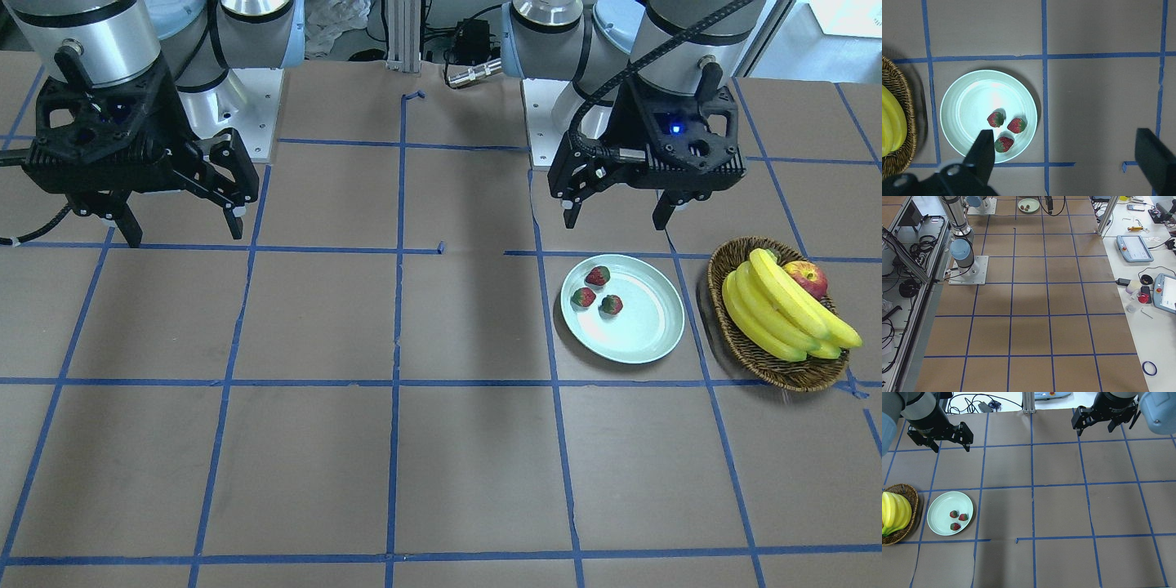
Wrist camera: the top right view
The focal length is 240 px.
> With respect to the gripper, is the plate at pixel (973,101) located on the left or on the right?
Left
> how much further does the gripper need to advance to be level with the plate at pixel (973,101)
Roughly 32 cm
